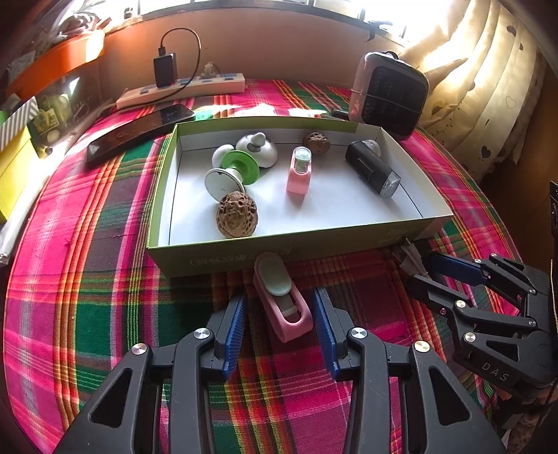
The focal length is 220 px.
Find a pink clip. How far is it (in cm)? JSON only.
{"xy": [287, 311], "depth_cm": 10.9}
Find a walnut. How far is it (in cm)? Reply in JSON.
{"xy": [237, 212], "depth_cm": 12.6}
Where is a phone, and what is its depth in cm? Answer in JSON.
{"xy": [157, 123], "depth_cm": 21.7}
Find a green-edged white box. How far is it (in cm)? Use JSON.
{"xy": [341, 216], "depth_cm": 17.3}
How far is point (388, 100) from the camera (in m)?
0.23
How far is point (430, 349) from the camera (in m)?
0.06
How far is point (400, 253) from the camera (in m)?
0.16
